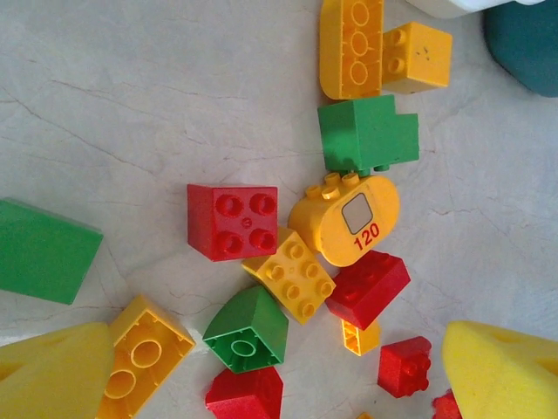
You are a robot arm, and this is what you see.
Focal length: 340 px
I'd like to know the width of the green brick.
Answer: 0.041 m
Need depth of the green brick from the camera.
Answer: 0.166 m
